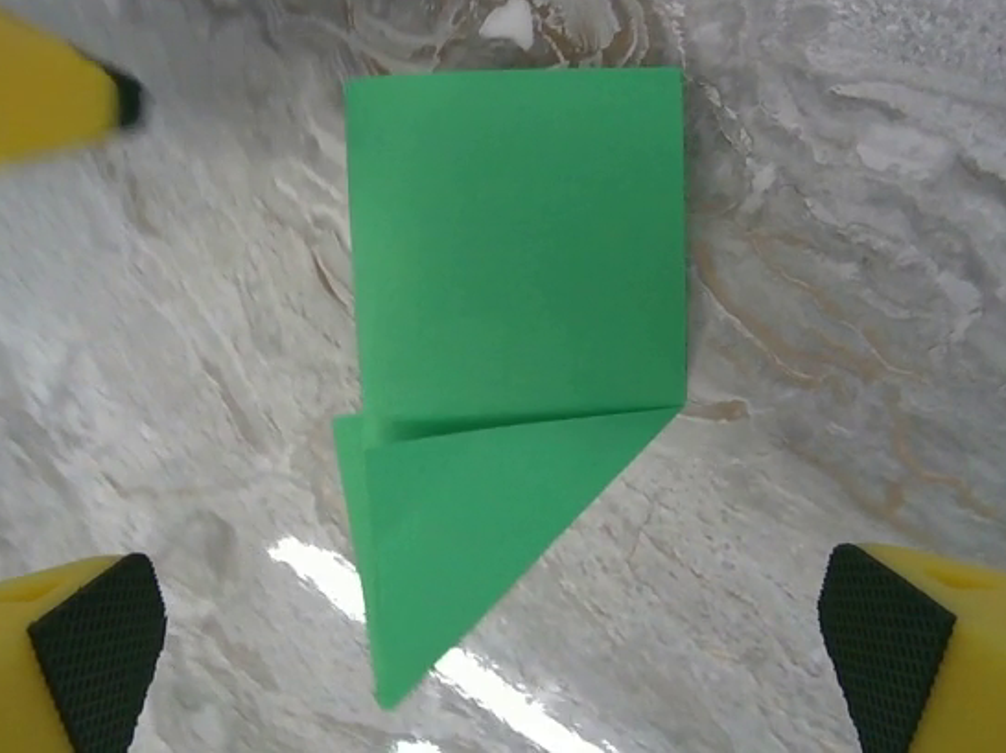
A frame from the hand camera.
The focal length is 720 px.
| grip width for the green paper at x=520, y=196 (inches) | 3.7 |
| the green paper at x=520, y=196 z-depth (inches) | 7.9 |
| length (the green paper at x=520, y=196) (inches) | 5.9 |
